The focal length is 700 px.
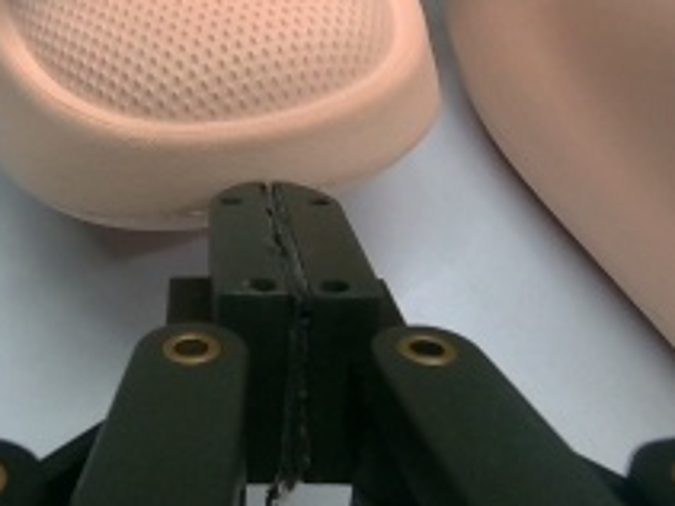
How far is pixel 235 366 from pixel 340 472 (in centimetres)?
2.3

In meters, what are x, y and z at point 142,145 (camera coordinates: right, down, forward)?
(-0.029, -0.016, 0.099)

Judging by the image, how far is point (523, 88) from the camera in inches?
5.96

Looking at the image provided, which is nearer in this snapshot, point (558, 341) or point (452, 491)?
point (452, 491)

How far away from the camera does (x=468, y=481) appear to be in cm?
5.9

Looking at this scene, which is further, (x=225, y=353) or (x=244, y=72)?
(x=244, y=72)

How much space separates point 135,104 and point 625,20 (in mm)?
90

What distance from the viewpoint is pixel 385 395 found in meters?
0.071

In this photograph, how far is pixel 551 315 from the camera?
15.1 centimetres

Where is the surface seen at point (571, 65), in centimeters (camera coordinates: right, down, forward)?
(4.4, -3.6, 14.3)

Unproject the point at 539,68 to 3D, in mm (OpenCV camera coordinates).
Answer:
(40, -37, 148)

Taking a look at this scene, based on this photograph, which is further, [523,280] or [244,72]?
[523,280]

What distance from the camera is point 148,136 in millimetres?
100

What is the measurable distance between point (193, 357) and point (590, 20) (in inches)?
4.19

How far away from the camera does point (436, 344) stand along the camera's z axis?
0.077 metres

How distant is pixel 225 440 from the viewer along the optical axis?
0.198 ft

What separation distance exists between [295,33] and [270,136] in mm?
19

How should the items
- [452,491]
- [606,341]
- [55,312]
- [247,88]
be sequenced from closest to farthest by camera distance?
[452,491] < [247,88] < [55,312] < [606,341]

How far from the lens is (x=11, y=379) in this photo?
0.393 ft

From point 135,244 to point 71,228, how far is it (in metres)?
0.014

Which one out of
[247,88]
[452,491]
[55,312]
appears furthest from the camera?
[55,312]

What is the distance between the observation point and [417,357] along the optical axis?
7.6 cm
